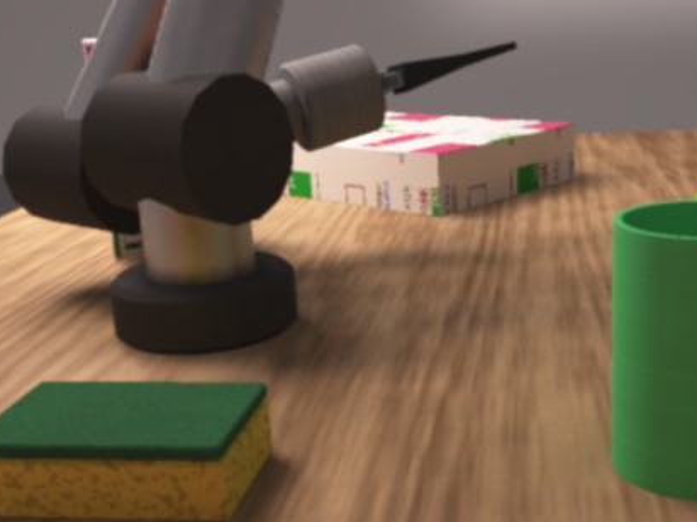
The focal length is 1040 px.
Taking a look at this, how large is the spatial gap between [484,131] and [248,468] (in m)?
0.63

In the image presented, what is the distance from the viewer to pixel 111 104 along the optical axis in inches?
23.08

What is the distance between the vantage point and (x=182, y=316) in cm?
56.7

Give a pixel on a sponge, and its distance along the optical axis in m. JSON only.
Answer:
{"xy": [121, 451], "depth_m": 0.386}

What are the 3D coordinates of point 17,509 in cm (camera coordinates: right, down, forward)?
(-12.5, 9.4, 40.1)

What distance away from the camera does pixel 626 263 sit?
374 millimetres

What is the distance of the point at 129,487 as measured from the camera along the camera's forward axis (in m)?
0.39

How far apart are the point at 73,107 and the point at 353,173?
32.0 cm

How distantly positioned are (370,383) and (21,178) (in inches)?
12.11

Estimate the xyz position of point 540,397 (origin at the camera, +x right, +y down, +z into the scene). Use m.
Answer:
(0.090, 0.064, 0.482)

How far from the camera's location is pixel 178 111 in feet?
1.79

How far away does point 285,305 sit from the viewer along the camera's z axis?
598mm

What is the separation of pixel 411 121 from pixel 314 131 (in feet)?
1.22

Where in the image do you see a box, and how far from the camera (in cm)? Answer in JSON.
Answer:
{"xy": [436, 163], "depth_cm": 86.7}

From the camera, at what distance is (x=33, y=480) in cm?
39.6

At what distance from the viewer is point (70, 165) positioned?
2.150 feet
